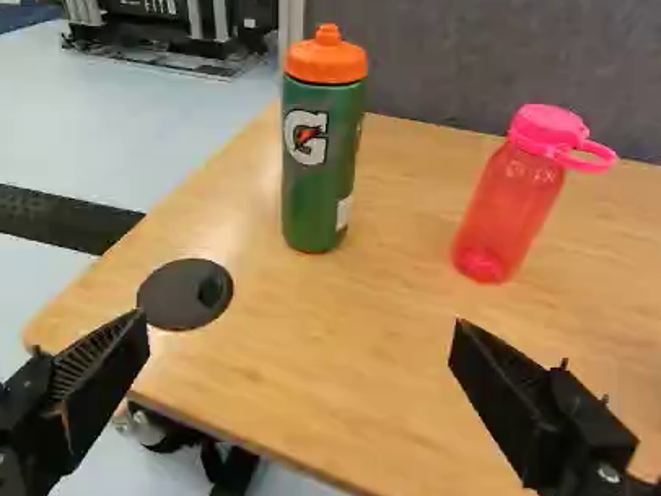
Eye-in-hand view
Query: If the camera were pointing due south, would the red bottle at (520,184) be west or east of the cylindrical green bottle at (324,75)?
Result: West.
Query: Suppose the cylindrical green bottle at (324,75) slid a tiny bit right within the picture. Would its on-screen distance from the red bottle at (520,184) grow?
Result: No.
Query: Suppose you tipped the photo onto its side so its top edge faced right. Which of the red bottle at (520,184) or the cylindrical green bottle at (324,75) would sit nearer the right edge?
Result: The cylindrical green bottle.
